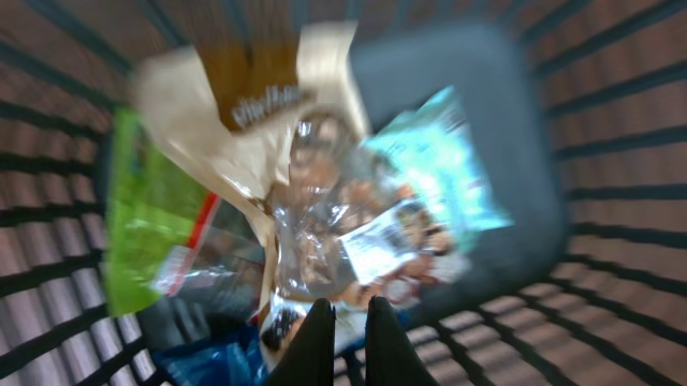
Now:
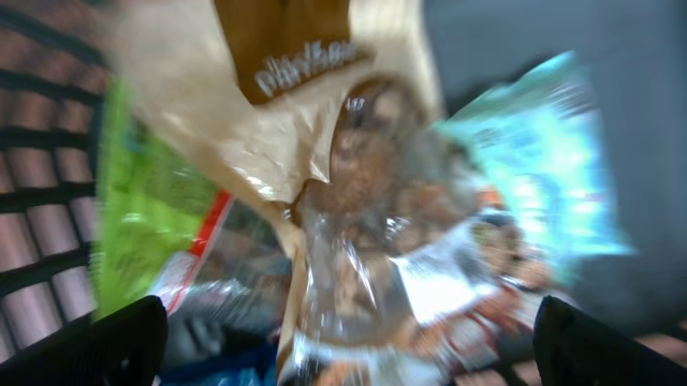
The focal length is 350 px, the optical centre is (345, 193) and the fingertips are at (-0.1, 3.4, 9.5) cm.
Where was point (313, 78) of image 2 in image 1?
[274, 112]
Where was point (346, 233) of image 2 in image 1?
[304, 220]
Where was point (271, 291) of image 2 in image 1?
[250, 272]
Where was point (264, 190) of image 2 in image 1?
[244, 190]
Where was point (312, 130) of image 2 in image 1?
[275, 148]
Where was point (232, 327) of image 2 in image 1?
[218, 310]
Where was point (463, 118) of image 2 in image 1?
[382, 137]
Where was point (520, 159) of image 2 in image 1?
[423, 163]
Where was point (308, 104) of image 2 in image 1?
[271, 130]
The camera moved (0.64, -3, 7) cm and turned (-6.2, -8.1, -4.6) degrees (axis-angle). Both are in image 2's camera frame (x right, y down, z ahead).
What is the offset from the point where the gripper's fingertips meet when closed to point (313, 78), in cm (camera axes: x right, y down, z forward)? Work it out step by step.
Same point in image 1: (274, 112)
Lens distortion: small
Without the rotation = (274, 112) rotated by (6.2, 8.1, 4.6) degrees = (331, 69)
Disparity in x = 331 - 313 = 18 px
Pixels from centre = 331 - 345 = -14 px
Depth = (focal length · move right - pixels from centre · move ahead) / disparity = (350 · 0.64 - (-14) · 7) / 18 = (224 - (-98)) / 18 = 322 / 18 = 17.9 cm
Right of the camera = (x - centre x) · depth / focal length = (313 - 345) · 17.9 / 350 = -1.6 cm
Down from the camera = (y - centre y) · depth / focal length = (78 - 193) · 17.9 / 350 = -5.9 cm
Offset = (right, down, depth) - fingertips = (-1.6, -5.9, 17.9) - (-0.1, 3.4, 9.5) = (-1.5, -9.3, 8.4) cm
If I closed now, would that point be between the fingertips? no
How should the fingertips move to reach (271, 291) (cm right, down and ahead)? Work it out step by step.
Same point in image 1: (250, 272)
Lens distortion: small
Without the rotation = (250, 272) rotated by (6.2, 8.1, 4.6) degrees = (298, 226)
Disparity in y = 226 - 291 = -65 px
Pixels from centre = 226 - 193 = 33 px
Depth = (focal length · move down - pixels from centre · move ahead) / disparity = (350 · (-3) - 33 · 7) / (-65) = (-1050 - 231) / (-65) = -1281 / (-65) = 19.7 cm
Right of the camera = (x - centre x) · depth / focal length = (271 - 345) · 19.7 / 350 = -4.2 cm
Down from the camera = (y - centre y) · depth / focal length = (291 - 193) · 19.7 / 350 = 5.5 cm
Offset = (right, down, depth) - fingertips = (-4.2, 5.5, 19.7) - (-0.1, 3.4, 9.5) = (-4.1, 2.1, 10.2) cm
If I closed now, would that point be between the fingertips? no
